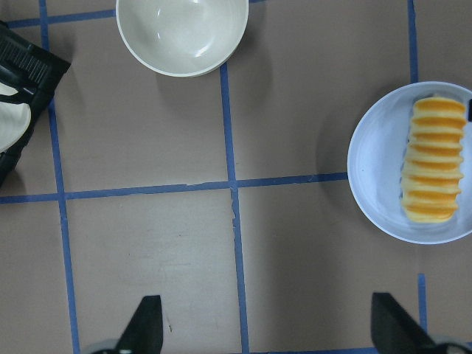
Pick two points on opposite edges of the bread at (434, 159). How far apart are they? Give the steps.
True size ≈ 15.0 cm
Edge pixels: (425, 222), (443, 97)
Size in pixels = √((443 - 425)² + (222 - 97)²) = 126 px
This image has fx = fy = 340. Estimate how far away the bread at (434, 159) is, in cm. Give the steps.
Distance from the camera = focal length · true size / size in pixels = 340 · 15.0 / 126 = 40.5 cm
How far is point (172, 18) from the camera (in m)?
0.441
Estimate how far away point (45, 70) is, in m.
0.446
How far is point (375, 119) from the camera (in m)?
0.434
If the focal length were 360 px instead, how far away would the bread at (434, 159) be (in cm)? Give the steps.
Distance from the camera = focal length · true size / size in pixels = 360 · 15.0 / 126 = 42.9 cm
